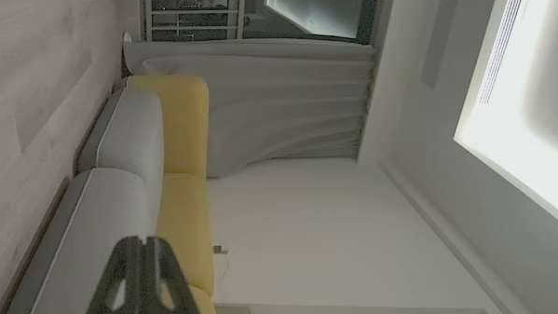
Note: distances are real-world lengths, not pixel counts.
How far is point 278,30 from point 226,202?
1.54 m

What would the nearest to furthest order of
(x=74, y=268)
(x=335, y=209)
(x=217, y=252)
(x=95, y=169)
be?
(x=74, y=268) → (x=95, y=169) → (x=217, y=252) → (x=335, y=209)

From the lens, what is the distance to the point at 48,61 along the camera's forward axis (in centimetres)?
154.4

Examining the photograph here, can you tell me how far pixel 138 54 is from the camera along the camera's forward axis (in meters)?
3.38

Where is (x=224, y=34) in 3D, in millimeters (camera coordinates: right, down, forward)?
(-462, -1018, 3886)

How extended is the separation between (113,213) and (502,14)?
9.120 feet

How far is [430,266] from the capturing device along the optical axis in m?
3.10

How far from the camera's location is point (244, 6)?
12.579 ft

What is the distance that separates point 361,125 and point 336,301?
6.282ft

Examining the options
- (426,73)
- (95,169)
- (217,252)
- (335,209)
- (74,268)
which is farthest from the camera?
(426,73)

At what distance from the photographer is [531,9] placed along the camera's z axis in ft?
10.53

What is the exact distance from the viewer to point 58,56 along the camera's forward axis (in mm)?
1671

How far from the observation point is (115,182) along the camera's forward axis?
1.69 meters

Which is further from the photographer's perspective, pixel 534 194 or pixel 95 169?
pixel 534 194

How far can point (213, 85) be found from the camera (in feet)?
11.95

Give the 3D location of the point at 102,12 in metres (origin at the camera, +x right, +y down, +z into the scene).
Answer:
(-1.033, -0.875, 2.620)

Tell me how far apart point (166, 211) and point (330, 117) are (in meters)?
1.91

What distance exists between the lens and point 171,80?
298.0cm

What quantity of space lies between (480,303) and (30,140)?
2584 mm

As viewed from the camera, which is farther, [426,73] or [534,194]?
[426,73]

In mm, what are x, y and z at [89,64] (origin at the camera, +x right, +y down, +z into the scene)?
(-961, -490, 2242)

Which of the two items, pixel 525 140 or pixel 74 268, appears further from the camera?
pixel 525 140

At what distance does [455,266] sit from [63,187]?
96.99 inches
